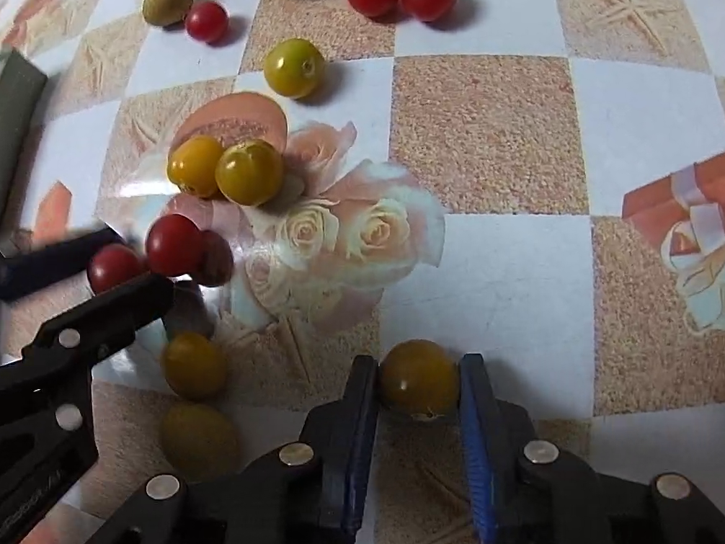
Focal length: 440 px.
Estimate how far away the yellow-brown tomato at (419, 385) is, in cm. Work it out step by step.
True span ≈ 2.1 cm
Opposite edges: (419, 339), (419, 417)
Apparent span = 417 - 339 = 78 px
Distance = focal length × true span / apparent span = 440 × 2.1 / 78 = 11.8 cm
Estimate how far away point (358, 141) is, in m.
0.148
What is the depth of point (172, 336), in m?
0.140
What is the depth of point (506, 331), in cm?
13.0
